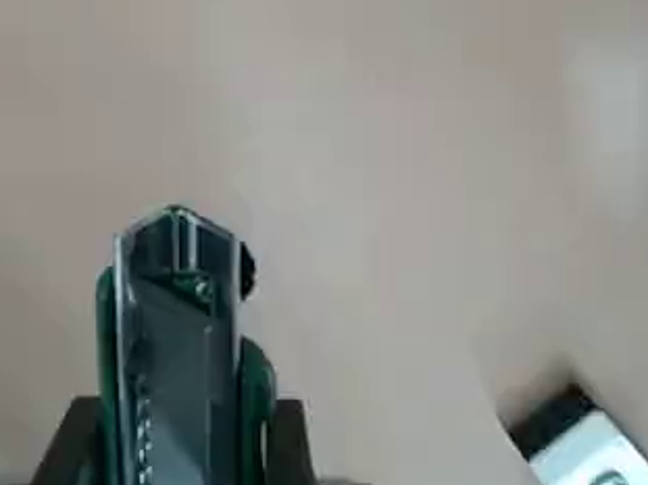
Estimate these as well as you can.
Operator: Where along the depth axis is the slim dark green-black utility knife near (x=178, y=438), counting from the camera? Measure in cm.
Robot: 14.2
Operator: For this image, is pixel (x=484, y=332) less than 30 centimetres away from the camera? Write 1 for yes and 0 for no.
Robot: 0
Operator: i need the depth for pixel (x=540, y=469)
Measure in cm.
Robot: 65.6
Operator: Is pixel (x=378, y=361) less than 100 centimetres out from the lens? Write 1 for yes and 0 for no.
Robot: 1
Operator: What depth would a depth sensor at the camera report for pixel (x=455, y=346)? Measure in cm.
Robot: 62.8
